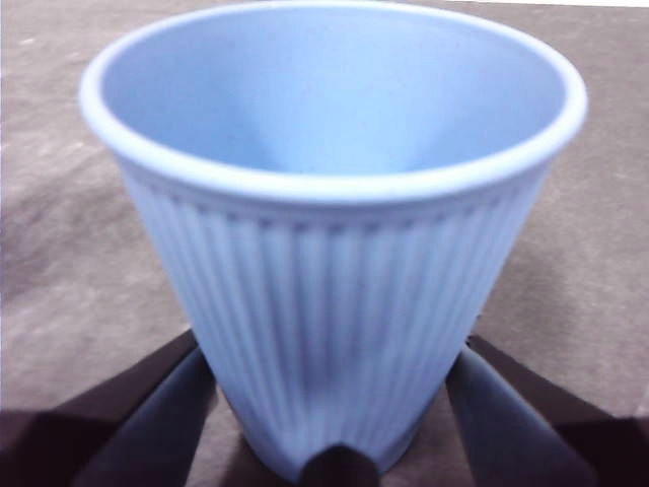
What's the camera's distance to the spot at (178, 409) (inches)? Roughly 3.9 inches.
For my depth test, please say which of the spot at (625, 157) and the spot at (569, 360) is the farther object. The spot at (625, 157).
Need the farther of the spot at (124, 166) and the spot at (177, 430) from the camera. The spot at (177, 430).
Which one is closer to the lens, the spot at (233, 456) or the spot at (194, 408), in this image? The spot at (194, 408).
